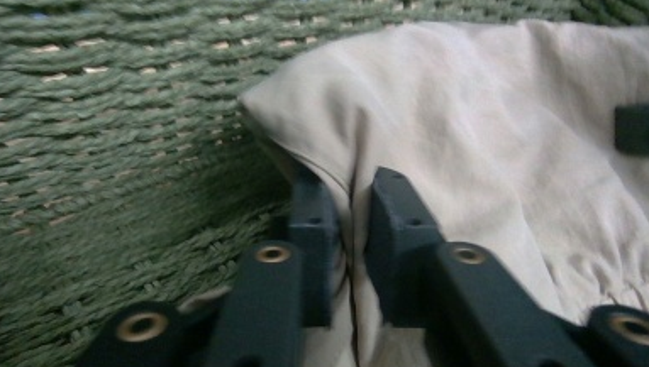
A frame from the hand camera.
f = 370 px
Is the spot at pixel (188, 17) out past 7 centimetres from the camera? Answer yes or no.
Yes

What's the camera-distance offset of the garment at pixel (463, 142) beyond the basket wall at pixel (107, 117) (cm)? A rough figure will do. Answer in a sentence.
I'd say 4 centimetres.

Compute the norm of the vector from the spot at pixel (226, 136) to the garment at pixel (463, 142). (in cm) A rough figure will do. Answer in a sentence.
That's roughly 11 centimetres.

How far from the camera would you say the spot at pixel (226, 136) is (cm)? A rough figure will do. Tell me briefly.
About 17 centimetres from the camera.

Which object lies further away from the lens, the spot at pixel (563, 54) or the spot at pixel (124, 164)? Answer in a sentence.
The spot at pixel (563, 54) is further away.

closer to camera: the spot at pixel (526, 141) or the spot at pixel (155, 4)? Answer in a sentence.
The spot at pixel (155, 4) is the nearer one.

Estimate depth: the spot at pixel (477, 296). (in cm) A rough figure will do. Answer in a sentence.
The camera is 6 centimetres from the spot at pixel (477, 296).

